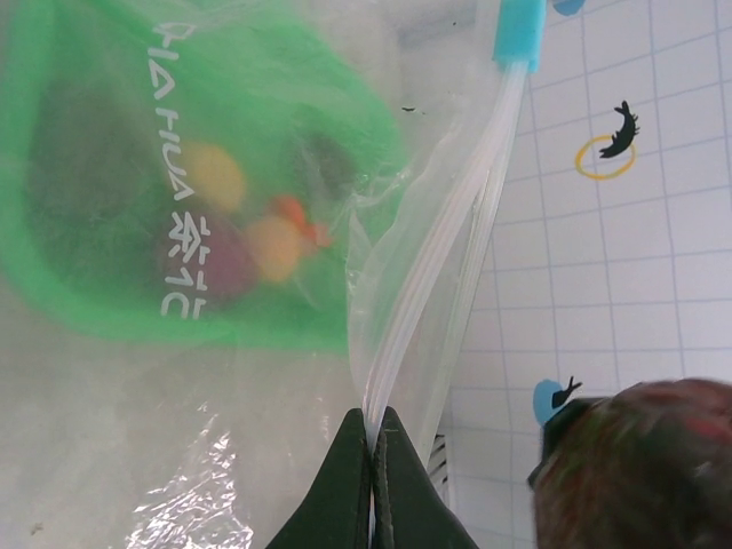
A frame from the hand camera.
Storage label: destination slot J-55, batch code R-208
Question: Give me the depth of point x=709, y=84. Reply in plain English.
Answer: From the lens, point x=709, y=84 is about 0.607 m away.

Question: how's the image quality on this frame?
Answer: Soft and slightly hazy, with glare on the plastic

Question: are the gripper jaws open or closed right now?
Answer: The jaws look closed, with the tips together at the edge of the bag.

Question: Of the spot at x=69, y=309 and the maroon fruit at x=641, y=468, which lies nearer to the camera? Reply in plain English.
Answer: Looking at the spot at x=69, y=309 and the maroon fruit at x=641, y=468, what sits nearer the lens is the maroon fruit.

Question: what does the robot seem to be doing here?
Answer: Handling a clear zip bag's seal

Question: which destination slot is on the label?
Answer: The destination slot is J-55.

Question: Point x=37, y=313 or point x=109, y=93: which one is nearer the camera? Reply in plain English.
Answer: Of point x=37, y=313 and point x=109, y=93, nearest the camera position is point x=37, y=313.

